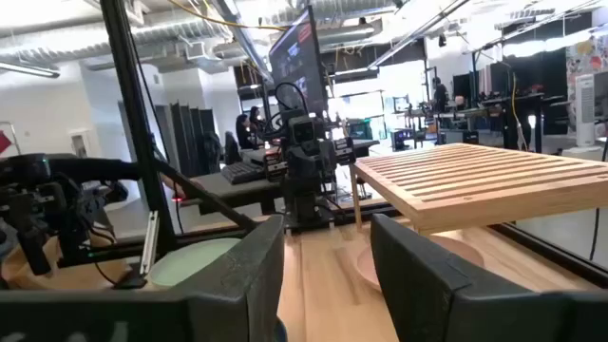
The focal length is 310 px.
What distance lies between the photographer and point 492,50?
484.1cm

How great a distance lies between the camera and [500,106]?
4.37m

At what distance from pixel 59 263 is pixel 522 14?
20.276 ft

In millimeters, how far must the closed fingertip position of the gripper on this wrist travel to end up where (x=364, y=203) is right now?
730

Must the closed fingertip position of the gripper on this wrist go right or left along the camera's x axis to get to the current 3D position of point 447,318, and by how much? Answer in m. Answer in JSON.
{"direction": "right", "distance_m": 0.019}

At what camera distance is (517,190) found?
1.042 ft

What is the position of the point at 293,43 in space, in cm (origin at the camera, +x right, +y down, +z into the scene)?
(-3.4, -51.7, 122.0)

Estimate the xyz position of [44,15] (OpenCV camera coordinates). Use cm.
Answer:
(-304.2, -187.2, 362.4)

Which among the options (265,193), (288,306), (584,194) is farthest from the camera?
(265,193)

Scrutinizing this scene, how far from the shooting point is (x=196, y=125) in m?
4.88

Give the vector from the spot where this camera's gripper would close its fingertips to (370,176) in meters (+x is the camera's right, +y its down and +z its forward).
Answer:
(0.099, -0.015, 0.381)

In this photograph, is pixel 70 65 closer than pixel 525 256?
No

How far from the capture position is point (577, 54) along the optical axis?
4.00 meters

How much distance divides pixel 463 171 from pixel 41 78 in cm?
572.4

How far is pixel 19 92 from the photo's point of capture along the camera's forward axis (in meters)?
4.29

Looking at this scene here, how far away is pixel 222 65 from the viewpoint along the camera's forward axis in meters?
5.12

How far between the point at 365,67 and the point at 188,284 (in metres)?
5.63

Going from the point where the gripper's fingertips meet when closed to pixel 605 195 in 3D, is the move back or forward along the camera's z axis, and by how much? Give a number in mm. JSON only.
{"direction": "forward", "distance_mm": 198}

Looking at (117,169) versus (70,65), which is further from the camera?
(70,65)

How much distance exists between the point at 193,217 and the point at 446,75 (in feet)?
17.69

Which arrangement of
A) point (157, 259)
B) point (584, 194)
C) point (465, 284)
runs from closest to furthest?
point (465, 284), point (584, 194), point (157, 259)

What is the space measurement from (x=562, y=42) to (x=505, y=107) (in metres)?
1.26

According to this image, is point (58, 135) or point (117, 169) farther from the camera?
point (58, 135)

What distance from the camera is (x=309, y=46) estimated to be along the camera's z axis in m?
1.09

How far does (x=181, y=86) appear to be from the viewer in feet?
16.45

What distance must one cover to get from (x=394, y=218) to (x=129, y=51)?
72.7 centimetres

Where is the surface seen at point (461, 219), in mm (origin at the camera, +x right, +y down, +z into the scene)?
(160, 46, 307)
